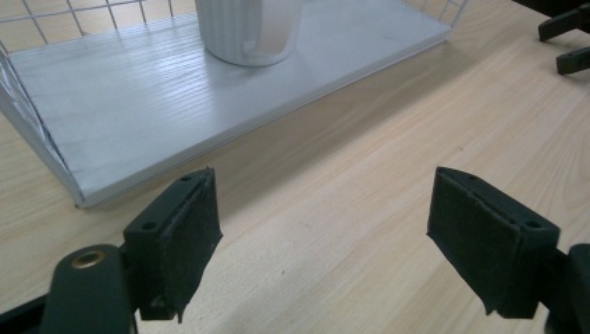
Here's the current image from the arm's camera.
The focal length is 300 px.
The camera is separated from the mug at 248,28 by 211 mm.
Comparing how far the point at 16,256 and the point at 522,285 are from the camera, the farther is the point at 16,256.
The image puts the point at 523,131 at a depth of 270 mm.
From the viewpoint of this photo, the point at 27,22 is 267 mm away.
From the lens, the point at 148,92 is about 212 mm away.
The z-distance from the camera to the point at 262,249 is 169 mm.
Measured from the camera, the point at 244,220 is 178 mm away.
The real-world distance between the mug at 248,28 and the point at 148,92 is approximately 84 mm.
